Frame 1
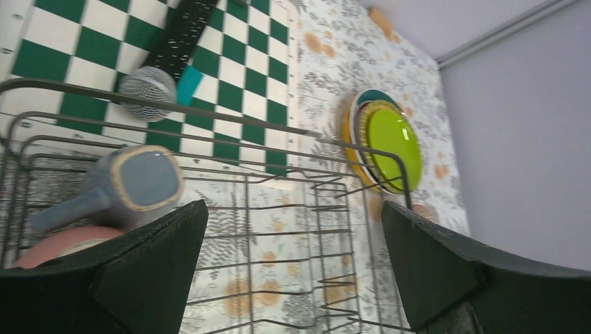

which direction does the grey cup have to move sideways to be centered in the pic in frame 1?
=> Right
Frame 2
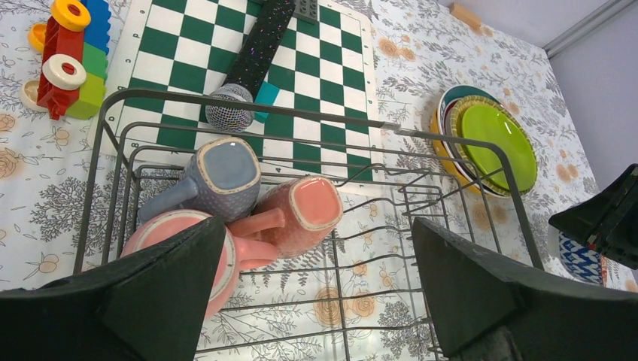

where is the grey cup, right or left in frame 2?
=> Left
